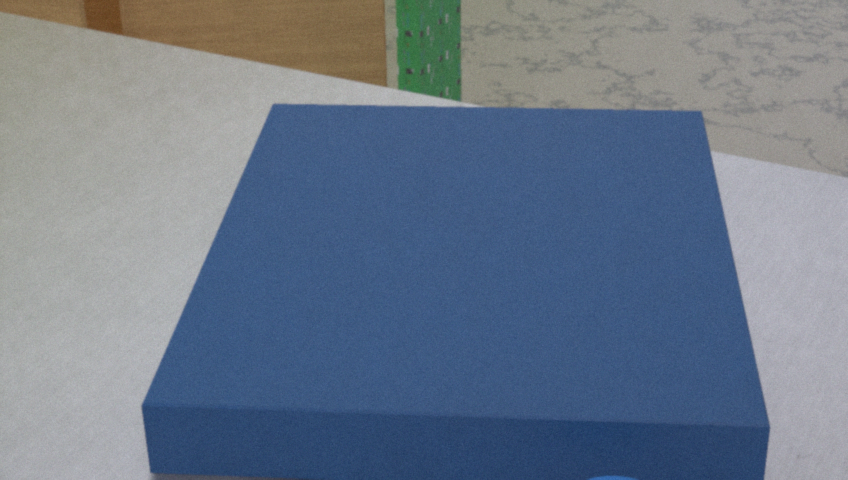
point-to-point distance the point at (244, 471)–the box @ (466, 305) (millimetres): 100
additional distance the point at (426, 80) beyond the point at (244, 471) (millimetres): 1460
the box @ (466, 305) depth (from camera) (millimetres): 518
camera range to the point at (457, 94) (millimetres): 2033
the point at (750, 286) to the point at (426, 80) straight line (millimetres): 1381
the point at (750, 286) distance from lens (millimetres): 583
